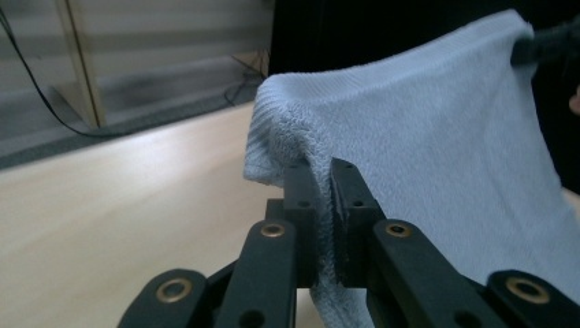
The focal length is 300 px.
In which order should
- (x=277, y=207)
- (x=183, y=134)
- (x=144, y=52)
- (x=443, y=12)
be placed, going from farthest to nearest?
(x=144, y=52)
(x=443, y=12)
(x=183, y=134)
(x=277, y=207)

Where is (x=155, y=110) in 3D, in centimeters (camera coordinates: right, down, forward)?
(-71.7, -28.9, 157.2)

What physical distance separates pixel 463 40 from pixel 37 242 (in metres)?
0.404

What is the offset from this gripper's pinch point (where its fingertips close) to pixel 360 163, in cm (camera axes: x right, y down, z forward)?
(2.5, -0.8, 3.3)

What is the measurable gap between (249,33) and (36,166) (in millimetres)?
1821

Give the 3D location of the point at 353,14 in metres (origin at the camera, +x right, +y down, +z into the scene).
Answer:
(0.248, -0.587, 1.156)

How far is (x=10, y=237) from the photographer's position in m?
0.258

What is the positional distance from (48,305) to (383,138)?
271 mm

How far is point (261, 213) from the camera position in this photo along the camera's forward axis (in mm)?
331

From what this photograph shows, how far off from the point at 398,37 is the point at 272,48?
0.622 meters

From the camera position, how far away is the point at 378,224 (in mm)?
73

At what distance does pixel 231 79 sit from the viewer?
2022mm

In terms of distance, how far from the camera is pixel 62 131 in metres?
1.287

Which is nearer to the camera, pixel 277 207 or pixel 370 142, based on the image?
pixel 277 207

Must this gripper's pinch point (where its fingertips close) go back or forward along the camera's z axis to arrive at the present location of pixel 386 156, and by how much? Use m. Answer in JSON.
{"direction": "forward", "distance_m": 0.051}

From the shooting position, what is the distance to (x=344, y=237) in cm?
8.0

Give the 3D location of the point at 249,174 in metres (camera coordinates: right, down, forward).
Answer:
(-0.016, 0.004, 0.120)

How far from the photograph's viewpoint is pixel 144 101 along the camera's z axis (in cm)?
160.8

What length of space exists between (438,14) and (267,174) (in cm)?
106.4

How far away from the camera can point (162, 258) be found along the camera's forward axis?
268 mm

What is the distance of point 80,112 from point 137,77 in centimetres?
50.0

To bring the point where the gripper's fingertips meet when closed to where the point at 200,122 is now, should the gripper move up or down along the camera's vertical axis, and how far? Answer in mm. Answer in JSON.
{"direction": "up", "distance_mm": 70}

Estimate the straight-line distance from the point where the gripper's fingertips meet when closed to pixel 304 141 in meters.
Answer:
0.017

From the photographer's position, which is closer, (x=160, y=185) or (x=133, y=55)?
(x=160, y=185)

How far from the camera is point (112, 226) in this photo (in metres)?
0.284

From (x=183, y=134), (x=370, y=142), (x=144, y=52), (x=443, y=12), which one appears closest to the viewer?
(x=370, y=142)

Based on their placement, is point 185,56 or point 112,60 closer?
point 112,60
